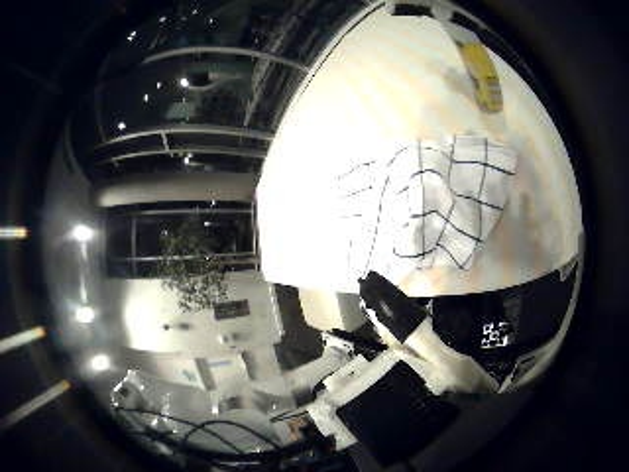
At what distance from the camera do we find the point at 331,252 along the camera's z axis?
0.474 meters

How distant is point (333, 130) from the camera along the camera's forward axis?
454 mm

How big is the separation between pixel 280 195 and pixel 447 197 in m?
0.876

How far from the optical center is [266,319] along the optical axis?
9.367 ft

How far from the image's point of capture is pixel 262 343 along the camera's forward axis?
2.615m

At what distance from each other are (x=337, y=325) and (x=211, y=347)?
2.885 m

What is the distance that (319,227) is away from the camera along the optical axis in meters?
0.532

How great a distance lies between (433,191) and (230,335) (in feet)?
11.516

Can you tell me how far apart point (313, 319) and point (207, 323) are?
249.2 cm

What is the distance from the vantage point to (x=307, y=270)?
1.994 ft

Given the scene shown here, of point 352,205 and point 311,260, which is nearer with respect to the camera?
point 352,205

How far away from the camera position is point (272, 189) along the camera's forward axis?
1066mm

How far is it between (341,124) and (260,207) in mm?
1178

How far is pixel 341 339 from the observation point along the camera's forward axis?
13.11 inches

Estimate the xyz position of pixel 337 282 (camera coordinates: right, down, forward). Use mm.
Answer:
(78, 153, 448)

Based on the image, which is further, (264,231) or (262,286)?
(262,286)

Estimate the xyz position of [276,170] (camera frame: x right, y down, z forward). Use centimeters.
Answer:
(-25.7, -45.2, 99.9)

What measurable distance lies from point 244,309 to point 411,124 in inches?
135.01

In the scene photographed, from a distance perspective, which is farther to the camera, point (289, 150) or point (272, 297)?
point (272, 297)

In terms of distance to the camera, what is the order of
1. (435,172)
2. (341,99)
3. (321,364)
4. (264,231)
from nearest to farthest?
1. (435,172)
2. (321,364)
3. (341,99)
4. (264,231)

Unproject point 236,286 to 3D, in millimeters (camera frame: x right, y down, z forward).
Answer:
(-1581, 1112, 2821)

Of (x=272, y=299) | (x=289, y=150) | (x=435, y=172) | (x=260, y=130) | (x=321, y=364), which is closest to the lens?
(x=435, y=172)

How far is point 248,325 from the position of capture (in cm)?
261.8
